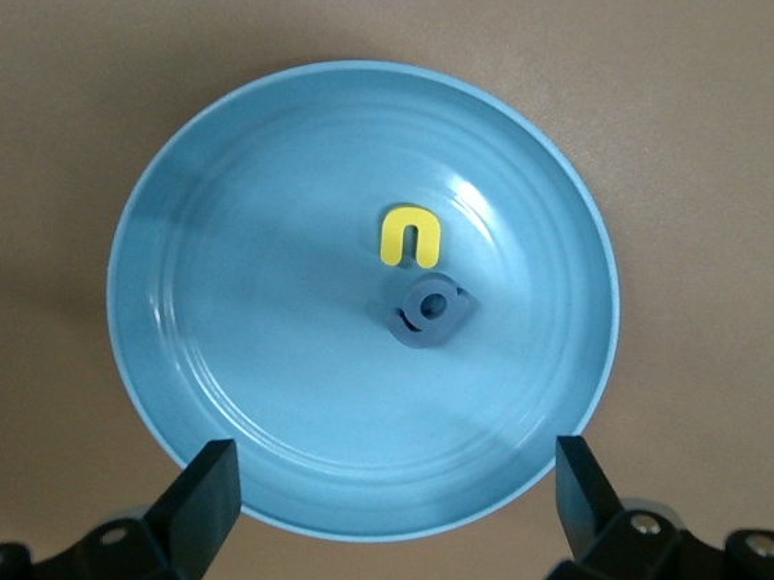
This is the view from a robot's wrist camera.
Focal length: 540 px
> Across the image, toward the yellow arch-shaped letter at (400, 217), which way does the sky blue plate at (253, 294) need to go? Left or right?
right
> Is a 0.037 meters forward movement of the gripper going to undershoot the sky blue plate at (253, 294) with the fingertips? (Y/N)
Y
